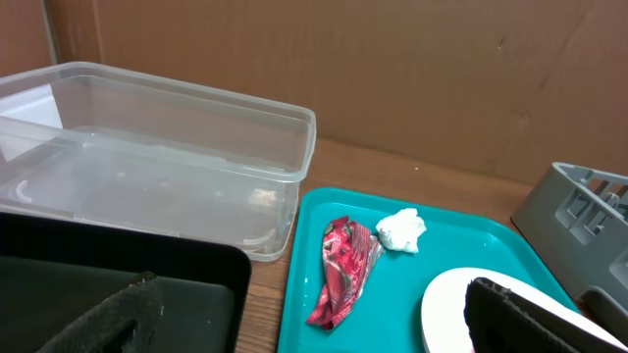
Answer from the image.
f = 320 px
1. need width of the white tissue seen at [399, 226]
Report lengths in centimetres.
Maybe 5.6 centimetres.
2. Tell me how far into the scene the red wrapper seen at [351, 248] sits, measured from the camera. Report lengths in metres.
It's about 0.335 metres away.
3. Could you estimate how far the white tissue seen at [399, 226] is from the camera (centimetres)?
Maybe 36.7 centimetres.
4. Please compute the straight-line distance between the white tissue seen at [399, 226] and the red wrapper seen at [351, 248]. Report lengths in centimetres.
About 6.9 centimetres.
